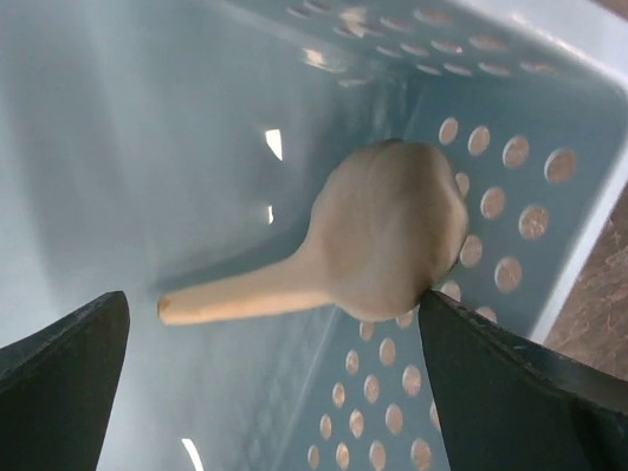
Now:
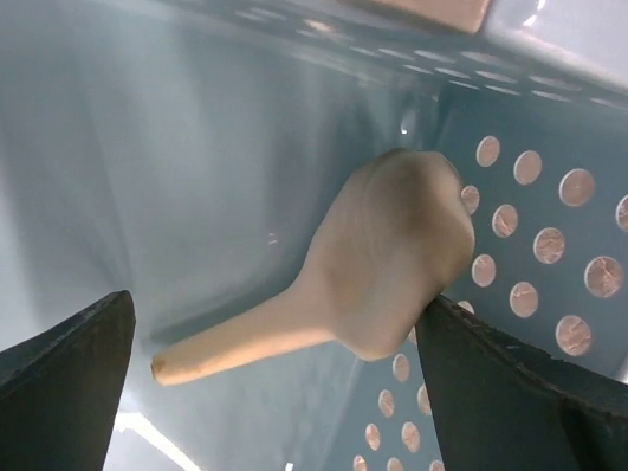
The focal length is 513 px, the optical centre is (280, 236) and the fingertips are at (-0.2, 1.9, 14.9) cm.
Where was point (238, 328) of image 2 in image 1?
[238, 284]
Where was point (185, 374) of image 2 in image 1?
[186, 316]
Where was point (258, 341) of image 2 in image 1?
[257, 297]
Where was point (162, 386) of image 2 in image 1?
[164, 324]
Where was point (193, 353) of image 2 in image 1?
[194, 299]
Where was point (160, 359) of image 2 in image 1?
[165, 299]
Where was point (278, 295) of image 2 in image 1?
[279, 261]
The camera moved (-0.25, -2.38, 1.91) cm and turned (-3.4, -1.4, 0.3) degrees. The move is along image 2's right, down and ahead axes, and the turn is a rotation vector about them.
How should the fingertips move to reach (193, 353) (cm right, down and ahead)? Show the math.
Match in image 1: (194, 299)
Lens distortion: small
Corrected for the turn = (194, 299) rotated by (3.4, 1.4, -0.3) degrees = (208, 269)
Parallax in y = 269 - 353 = -84 px
Pixels from centre = 269 - 236 = 33 px
Depth = (focal length × move down - pixels from centre × move ahead) / parallax = (513 × (-2.38) - 33 × 1.91) / (-84) = (-1220.94 - 63.03) / (-84) = -1283.97 / (-84) = 15.3 cm
Right of the camera = (x - centre x) × depth / focal length = (193 - 280) × 15.3 / 513 = -2.6 cm
Down from the camera = (y - centre y) × depth / focal length = (353 - 236) × 15.3 / 513 = 3.5 cm
From the fingertips = (right, down, depth) - fingertips = (-2.6, 3.5, 15.3) - (-0.2, 1.9, 14.9) = (-2.4, 1.6, 0.4) cm
Between the fingers? maybe
